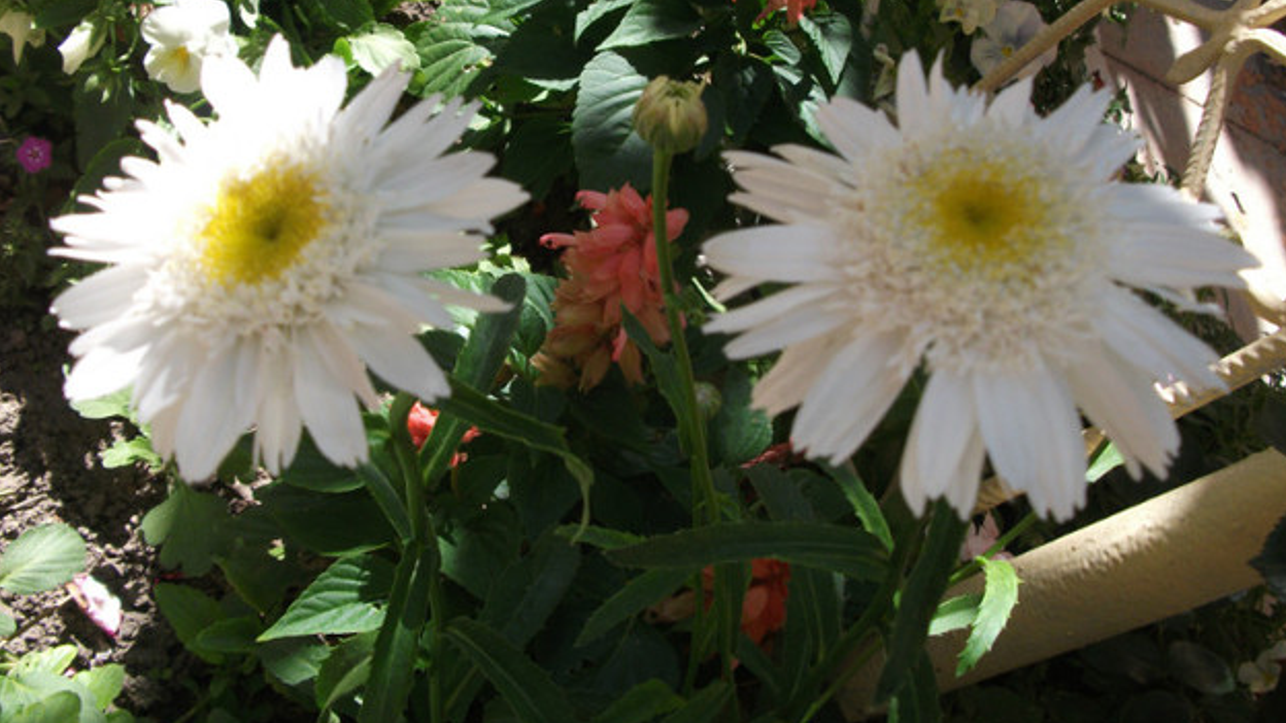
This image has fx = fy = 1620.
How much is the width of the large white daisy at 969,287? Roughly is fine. 9 centimeters wide.
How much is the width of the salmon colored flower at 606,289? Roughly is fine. 4 centimeters wide.
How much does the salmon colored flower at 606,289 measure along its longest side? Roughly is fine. Maybe 5 centimeters.
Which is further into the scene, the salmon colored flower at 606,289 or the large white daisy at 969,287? I think the salmon colored flower.
